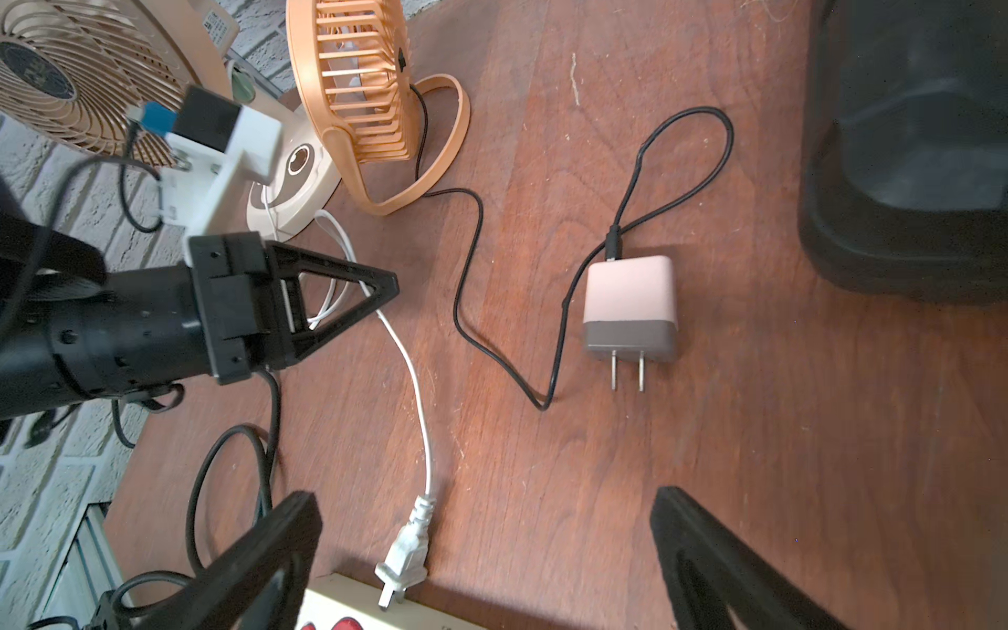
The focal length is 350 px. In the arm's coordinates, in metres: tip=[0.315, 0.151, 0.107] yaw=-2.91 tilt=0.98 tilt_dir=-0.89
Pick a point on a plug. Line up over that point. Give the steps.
Plug: at (402, 567)
Where the gripper would land: (600, 490)
Gap right in the picture ≈ -0.112 m
Gap up in the picture ≈ -0.040 m
Picture right, in the arm's axes = (cos(yaw), sin(yaw)) = (cos(-2.91), sin(-2.91)) = (-0.973, -0.230)
Picture up, in the arm's axes = (-sin(yaw), cos(yaw)) = (0.230, -0.973)
Move = gap right * picture right + gap up * picture up = -0.112 * (-0.973, -0.230) + (-0.040) * (0.230, -0.973) = (0.100, 0.065) m
New position = tip + move = (0.315, 0.151) + (0.100, 0.065) = (0.415, 0.216) m
Length of the move = sqrt(0.100^2 + 0.065^2) = 0.119 m
Lined up already (within 0.02 m)? 0.119 >= 0.02, so no
